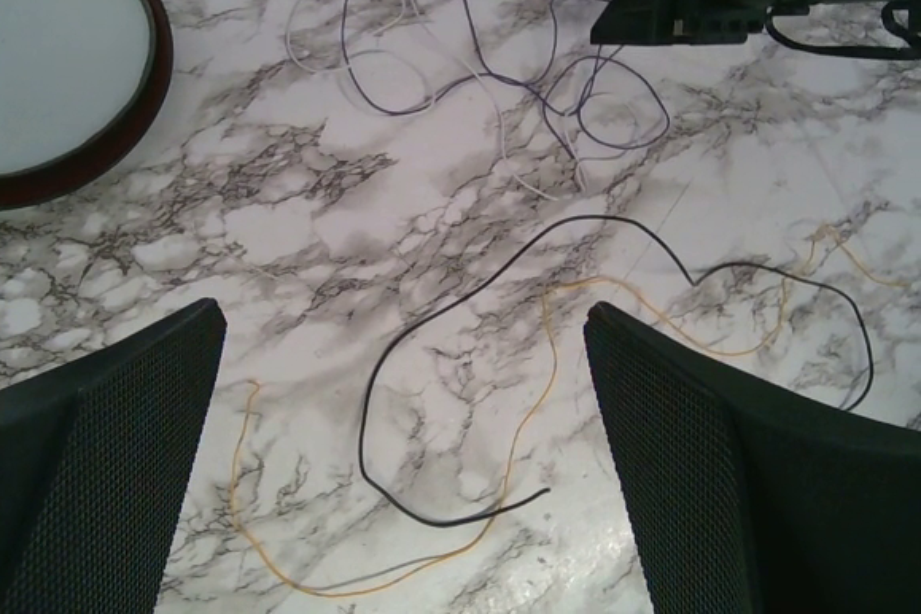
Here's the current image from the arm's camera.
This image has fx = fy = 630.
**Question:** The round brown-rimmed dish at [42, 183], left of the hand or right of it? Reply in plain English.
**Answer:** Measured against the claw, the round brown-rimmed dish at [42, 183] lies left.

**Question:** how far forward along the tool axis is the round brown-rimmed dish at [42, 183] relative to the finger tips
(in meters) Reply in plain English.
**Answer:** Along the gripper's pointing direction, the round brown-rimmed dish at [42, 183] lies ahead of the fingertips by 0.175 meters.

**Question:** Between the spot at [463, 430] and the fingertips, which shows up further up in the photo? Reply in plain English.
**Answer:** The fingertips are further up in the photo.

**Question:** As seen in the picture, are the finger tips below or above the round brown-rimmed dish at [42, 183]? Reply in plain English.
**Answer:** In the picture, the finger tips are below the round brown-rimmed dish at [42, 183].

